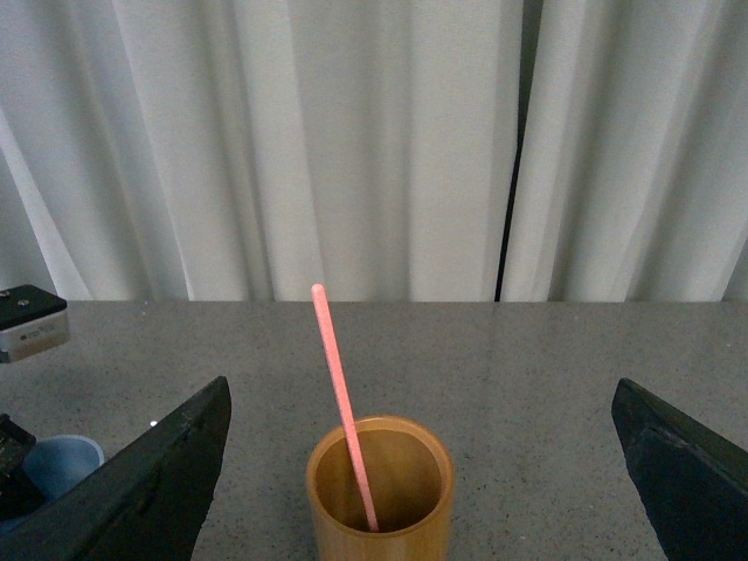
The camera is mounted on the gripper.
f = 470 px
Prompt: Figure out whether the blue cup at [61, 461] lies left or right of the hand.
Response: left

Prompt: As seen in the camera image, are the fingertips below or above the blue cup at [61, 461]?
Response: above

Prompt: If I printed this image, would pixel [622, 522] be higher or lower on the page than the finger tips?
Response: lower

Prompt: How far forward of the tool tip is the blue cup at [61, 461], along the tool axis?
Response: 130 millimeters

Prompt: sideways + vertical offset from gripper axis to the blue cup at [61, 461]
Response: 215 millimeters left, 183 millimeters down

